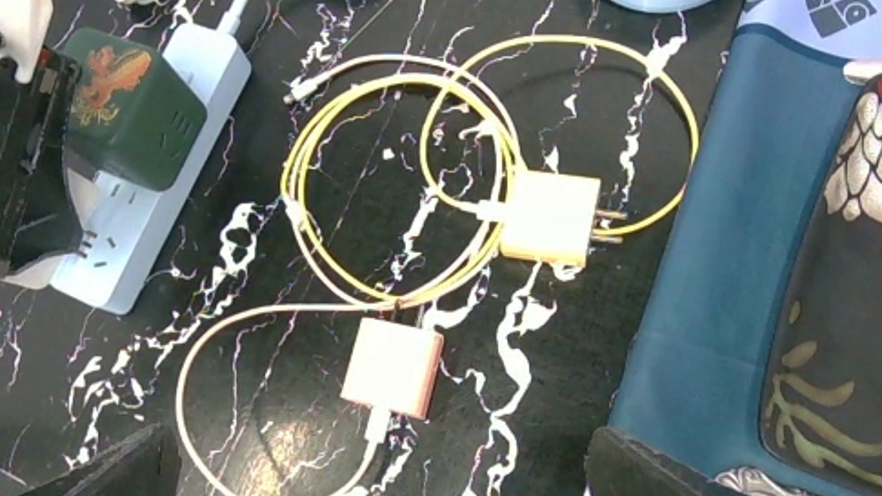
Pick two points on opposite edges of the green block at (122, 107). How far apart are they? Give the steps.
True size ~ 6.5 cm
Edges: (98, 168), (148, 47)
Size in pixels = sqrt((148 - 98)**2 + (168 - 47)**2) = 131 px
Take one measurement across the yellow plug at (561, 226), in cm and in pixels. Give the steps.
True size ~ 4.2 cm
Edges: (557, 261), (567, 175)
Size in pixels = sqrt((567 - 557)**2 + (261 - 175)**2) = 87 px
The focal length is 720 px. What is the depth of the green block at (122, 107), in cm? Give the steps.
Distance = focal length * true size / size in pixels = 720 * 6.5 / 131 = 35.7 cm
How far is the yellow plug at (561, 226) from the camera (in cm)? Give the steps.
Distance = focal length * true size / size in pixels = 720 * 4.2 / 87 = 34.8 cm
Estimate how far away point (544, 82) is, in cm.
39.0
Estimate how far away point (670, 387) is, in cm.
33.5
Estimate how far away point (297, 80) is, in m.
0.42
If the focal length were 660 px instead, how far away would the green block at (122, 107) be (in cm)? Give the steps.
Distance = focal length * true size / size in pixels = 660 * 6.5 / 131 = 32.7 cm
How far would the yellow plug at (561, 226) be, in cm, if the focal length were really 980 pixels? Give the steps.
Distance = focal length * true size / size in pixels = 980 * 4.2 / 87 = 47.3 cm
